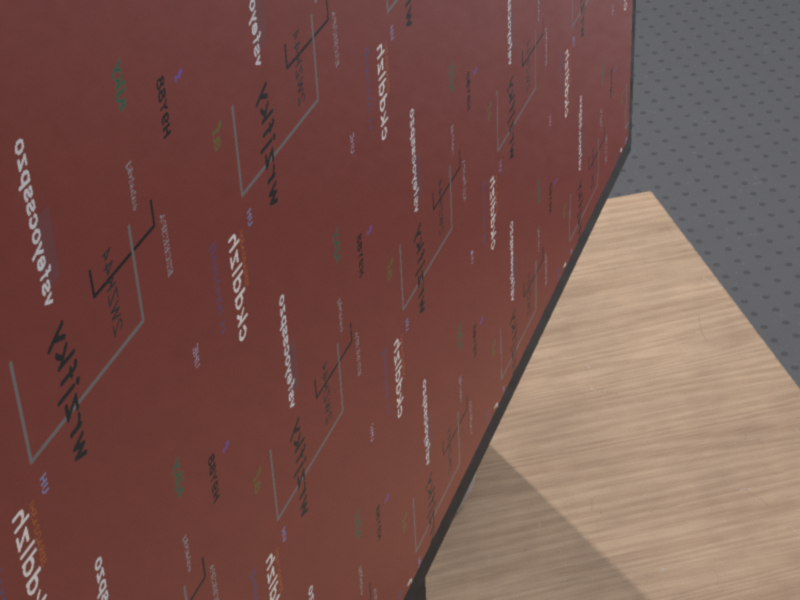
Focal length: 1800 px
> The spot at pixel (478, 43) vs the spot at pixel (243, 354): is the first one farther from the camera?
Yes.
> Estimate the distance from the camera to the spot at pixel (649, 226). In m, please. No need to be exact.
~1.06m.
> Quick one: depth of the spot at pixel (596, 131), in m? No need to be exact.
~0.76m.
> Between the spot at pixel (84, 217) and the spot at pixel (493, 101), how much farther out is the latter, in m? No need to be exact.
~0.26m.
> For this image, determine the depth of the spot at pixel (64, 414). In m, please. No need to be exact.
~0.34m.
